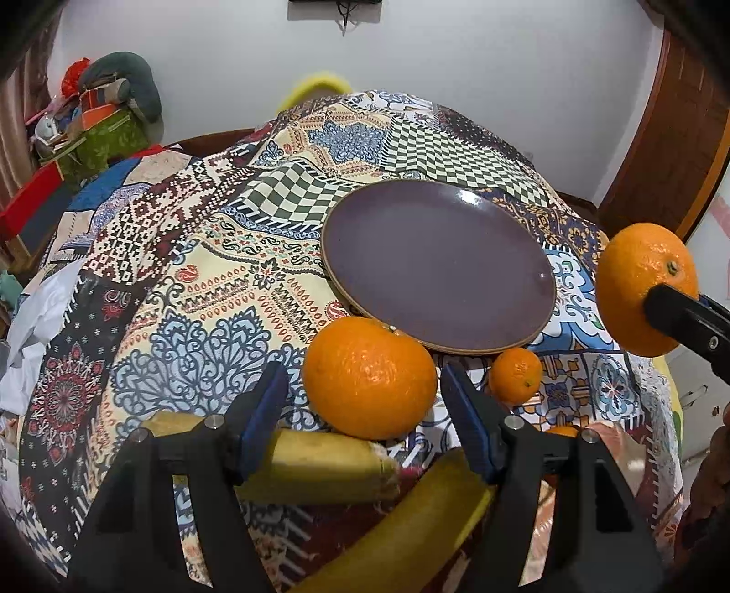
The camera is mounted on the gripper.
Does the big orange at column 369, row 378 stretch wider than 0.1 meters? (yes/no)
no
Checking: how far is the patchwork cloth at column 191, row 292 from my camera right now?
16.0 centimeters
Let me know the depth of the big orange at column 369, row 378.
10.5 centimeters
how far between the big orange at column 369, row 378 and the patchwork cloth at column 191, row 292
13.3 centimeters
